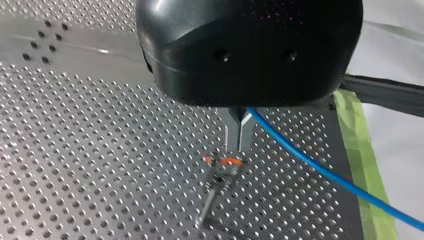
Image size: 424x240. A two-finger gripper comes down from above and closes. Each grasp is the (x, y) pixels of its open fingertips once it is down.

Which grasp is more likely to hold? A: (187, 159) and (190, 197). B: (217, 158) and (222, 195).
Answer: B

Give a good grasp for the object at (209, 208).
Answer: [[220, 157], [221, 197]]

